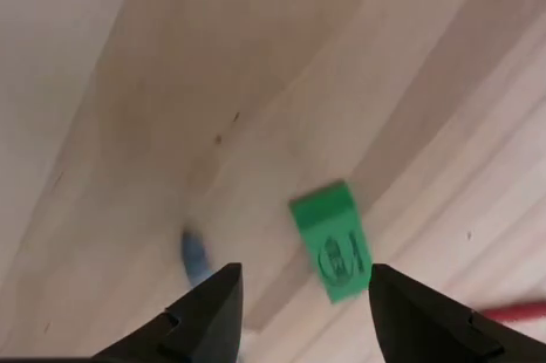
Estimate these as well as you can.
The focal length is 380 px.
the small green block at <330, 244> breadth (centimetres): 2.1
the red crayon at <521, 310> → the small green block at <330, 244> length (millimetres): 130
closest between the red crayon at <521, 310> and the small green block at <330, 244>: small green block
